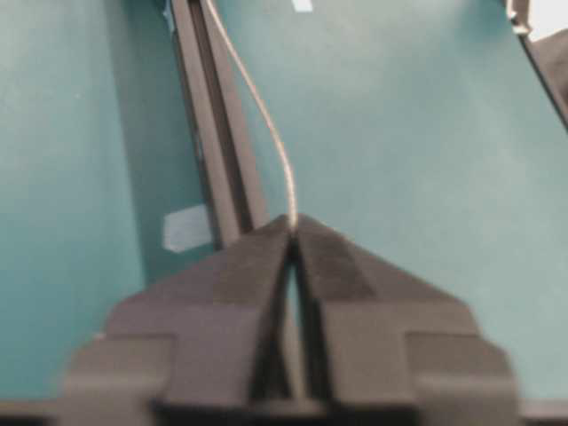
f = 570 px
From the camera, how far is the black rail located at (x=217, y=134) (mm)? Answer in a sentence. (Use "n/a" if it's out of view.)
The depth is 227 mm.

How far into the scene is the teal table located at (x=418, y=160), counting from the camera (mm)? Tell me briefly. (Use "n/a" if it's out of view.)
About 284 mm.

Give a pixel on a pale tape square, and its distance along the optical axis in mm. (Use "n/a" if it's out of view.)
(x=189, y=228), 241 mm

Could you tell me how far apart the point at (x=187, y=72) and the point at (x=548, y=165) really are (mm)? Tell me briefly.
approx 196 mm

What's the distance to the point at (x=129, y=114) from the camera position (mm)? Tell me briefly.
Around 262 mm.

